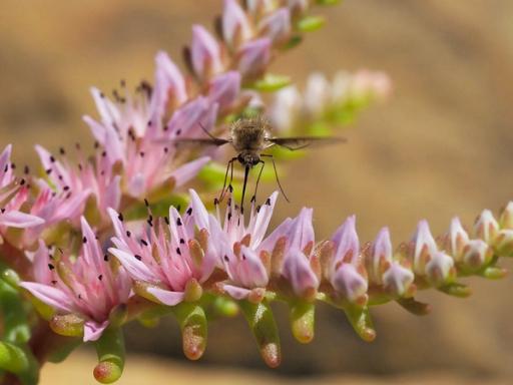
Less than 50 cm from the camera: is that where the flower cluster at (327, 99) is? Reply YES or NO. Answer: YES
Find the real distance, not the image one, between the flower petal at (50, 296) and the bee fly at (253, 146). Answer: ~2.9 cm
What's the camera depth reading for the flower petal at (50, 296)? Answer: Its depth is about 14.0 cm.
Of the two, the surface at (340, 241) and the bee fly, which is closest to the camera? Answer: Looks like the surface at (340, 241).
